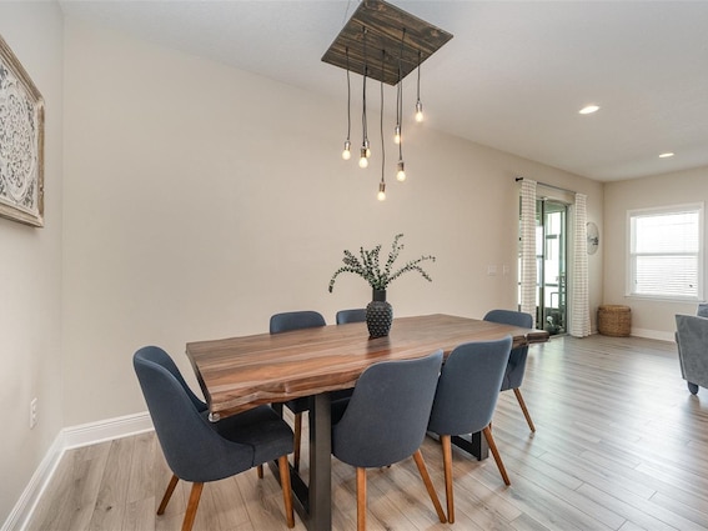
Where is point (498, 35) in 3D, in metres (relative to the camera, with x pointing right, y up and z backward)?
(1.01, 1.59, -2.33)

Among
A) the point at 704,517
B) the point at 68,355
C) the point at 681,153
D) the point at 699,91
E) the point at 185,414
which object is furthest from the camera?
the point at 681,153

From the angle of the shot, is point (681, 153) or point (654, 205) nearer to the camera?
point (681, 153)

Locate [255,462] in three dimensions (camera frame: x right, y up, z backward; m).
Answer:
(-0.40, -0.80, -1.38)

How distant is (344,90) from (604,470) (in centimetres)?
345

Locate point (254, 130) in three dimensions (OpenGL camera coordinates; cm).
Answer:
(-85, 115, -290)

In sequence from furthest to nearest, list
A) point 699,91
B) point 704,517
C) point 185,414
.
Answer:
point 699,91
point 704,517
point 185,414

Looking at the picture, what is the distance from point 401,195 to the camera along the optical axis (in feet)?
12.5

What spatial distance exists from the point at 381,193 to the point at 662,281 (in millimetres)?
5962

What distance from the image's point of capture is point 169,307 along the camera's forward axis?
2557 millimetres

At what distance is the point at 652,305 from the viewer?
5.71 metres

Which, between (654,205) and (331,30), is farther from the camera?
(654,205)

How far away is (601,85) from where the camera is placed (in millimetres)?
2940

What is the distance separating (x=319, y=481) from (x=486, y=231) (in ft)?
12.8

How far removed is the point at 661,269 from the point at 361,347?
21.3ft

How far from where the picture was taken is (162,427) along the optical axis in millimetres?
1285

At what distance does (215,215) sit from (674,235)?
7.04 metres

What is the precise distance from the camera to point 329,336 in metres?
2.05

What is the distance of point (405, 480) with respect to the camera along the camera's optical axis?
1908 mm

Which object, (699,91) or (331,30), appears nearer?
(331,30)

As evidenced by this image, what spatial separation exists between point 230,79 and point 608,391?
4451 mm

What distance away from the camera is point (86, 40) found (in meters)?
2.31

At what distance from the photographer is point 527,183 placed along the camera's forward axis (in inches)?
190
